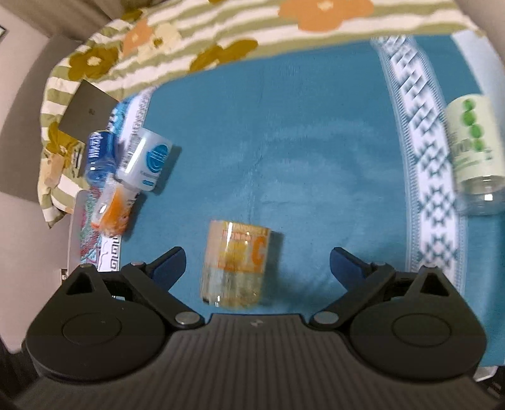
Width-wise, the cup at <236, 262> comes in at 5.5 cm.
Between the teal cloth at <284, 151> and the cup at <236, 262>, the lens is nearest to the cup.
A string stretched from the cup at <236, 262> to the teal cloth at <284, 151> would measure 13.7 cm.
